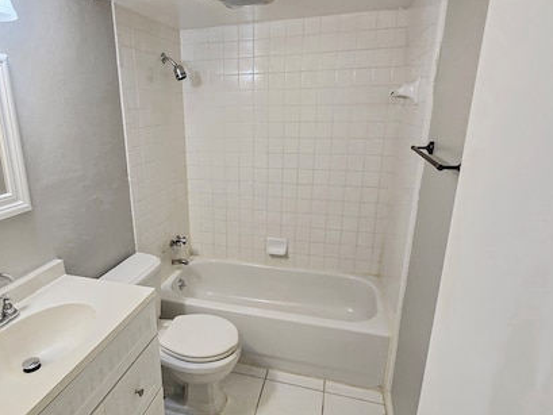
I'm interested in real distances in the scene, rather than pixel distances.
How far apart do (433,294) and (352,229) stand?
1390 millimetres

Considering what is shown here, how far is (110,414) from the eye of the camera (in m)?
1.07

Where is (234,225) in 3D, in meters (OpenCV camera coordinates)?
(-0.34, 0.14, 2.78)

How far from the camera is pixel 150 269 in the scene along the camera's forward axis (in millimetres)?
1882

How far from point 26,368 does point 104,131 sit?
1.13 metres

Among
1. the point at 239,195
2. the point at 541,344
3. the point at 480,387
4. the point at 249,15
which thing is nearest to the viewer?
the point at 541,344

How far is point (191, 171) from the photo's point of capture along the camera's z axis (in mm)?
2700

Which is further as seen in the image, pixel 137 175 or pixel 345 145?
pixel 345 145

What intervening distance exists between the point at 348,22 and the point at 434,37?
2.89 feet

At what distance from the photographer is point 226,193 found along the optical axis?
2716 mm

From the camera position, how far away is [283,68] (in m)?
2.45

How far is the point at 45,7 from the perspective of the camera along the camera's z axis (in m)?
1.32

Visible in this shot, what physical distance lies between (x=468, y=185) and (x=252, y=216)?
2.18 metres

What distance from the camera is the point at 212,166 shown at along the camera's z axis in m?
2.67

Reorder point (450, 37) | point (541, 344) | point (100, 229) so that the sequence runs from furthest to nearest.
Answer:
point (100, 229), point (450, 37), point (541, 344)

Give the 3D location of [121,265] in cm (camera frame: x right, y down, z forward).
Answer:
(-86, 32, 186)

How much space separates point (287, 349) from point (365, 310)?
689mm

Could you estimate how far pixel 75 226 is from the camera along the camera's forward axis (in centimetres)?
154

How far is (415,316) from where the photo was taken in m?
1.52

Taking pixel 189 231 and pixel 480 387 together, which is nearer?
pixel 480 387

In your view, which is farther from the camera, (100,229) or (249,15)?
(249,15)

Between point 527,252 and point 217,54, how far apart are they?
7.92 feet

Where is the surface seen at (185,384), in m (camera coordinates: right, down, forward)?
(-0.49, 0.95, 1.86)
